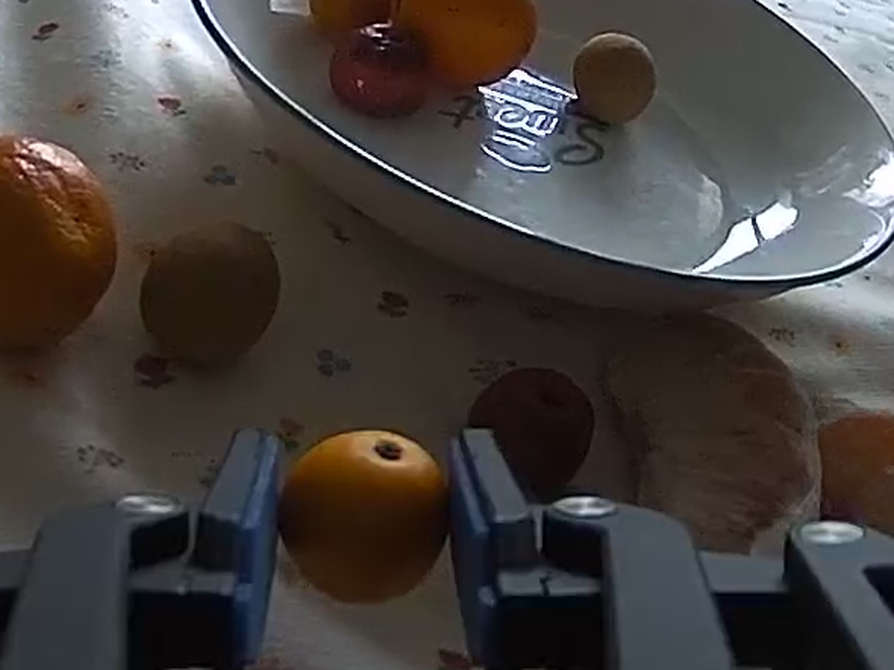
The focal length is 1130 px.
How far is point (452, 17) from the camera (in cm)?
29.8
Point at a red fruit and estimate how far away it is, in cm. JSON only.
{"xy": [379, 73], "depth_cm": 28.8}
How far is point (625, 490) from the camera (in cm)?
21.7
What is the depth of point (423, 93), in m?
0.298
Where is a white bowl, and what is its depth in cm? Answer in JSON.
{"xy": [747, 225], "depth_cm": 29.7}
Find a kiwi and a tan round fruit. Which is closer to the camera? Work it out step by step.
Kiwi: pixel (209, 293), depth ≈ 20.8 cm
Tan round fruit: pixel (614, 76), depth ≈ 32.1 cm
Depths: 20.8 < 32.1
Closer: kiwi
